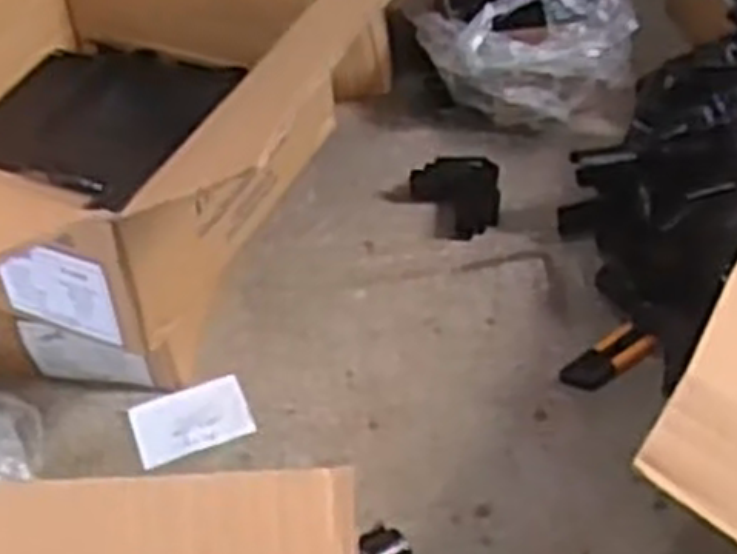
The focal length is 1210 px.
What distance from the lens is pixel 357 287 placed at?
1.122m

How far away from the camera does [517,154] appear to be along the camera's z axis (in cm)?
124.5

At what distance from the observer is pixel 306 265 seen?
1.149 meters

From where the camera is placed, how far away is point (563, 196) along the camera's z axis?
1180mm

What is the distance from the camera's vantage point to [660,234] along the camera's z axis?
3.389 feet

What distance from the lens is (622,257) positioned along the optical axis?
1.061 metres

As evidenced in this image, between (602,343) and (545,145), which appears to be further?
(545,145)

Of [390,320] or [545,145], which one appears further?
[545,145]

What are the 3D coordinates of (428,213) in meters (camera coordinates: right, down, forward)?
(0.058, -0.062, 1.174)

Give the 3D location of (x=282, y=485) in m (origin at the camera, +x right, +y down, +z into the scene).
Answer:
(-0.053, 0.129, 0.743)

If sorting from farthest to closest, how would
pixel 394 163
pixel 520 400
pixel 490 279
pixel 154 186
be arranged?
pixel 394 163
pixel 490 279
pixel 520 400
pixel 154 186

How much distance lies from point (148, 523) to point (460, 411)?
339 mm

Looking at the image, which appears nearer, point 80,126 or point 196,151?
point 196,151

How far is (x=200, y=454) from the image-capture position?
100.5cm

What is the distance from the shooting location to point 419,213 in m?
1.177

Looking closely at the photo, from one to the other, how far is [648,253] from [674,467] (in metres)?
0.325

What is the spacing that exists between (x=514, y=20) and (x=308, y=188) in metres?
0.273

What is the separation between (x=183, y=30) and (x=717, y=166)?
0.518m

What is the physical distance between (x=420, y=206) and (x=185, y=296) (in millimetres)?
313

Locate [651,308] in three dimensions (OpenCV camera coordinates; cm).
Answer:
(24.2, 2.7, 102.2)

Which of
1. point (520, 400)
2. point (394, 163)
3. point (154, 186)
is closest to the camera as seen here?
point (154, 186)

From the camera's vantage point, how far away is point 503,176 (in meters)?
1.216

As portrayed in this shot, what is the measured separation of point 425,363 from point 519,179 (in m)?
0.260
